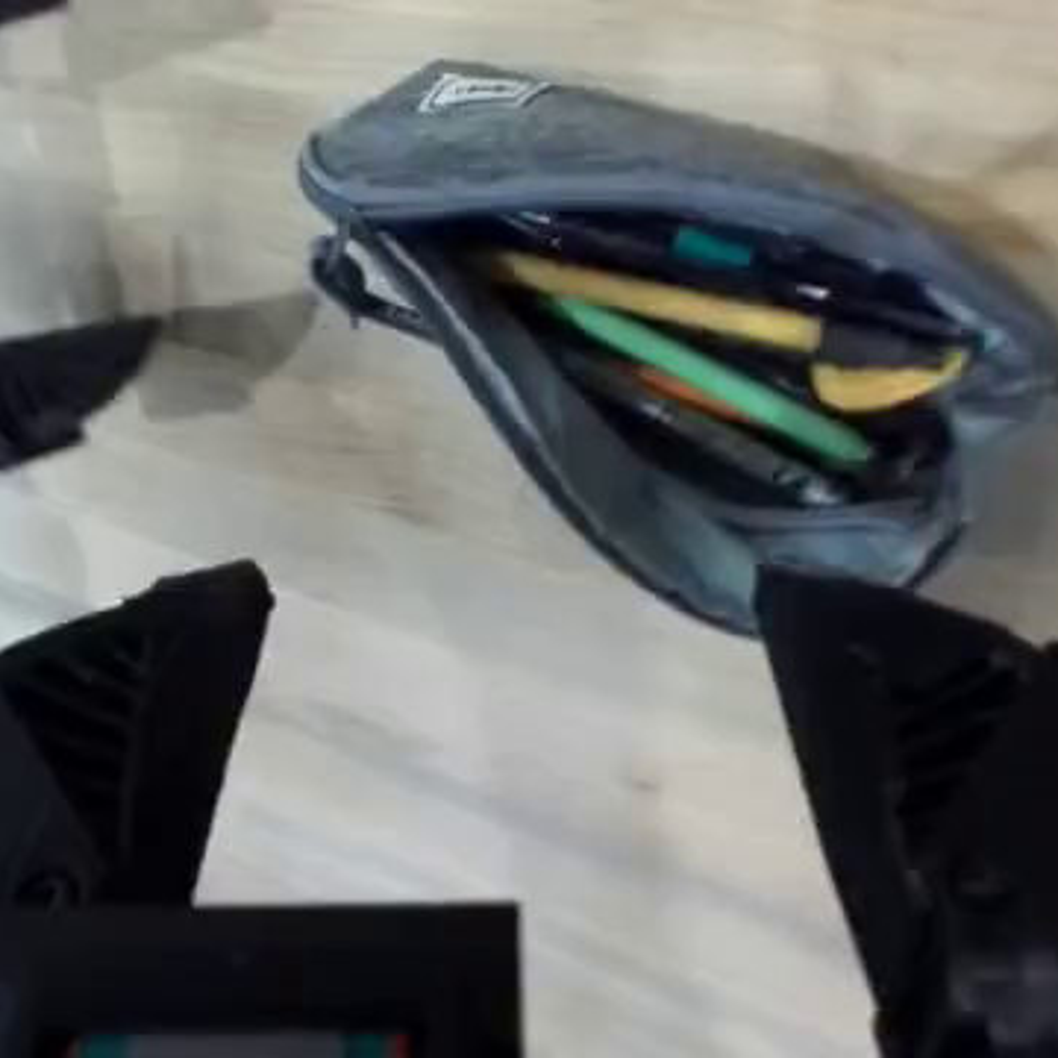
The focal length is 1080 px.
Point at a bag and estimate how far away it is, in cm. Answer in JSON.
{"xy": [521, 163], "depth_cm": 28.2}
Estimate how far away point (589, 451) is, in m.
0.303
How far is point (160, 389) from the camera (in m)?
0.465
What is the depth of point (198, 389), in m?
0.456
